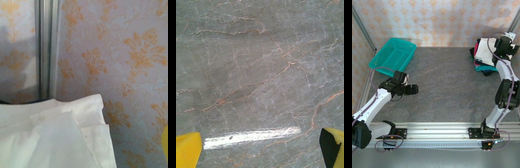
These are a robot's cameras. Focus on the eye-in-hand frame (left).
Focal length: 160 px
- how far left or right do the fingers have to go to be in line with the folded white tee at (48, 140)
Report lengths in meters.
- 0.034m left
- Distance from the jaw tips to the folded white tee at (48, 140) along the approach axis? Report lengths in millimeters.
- about 57mm
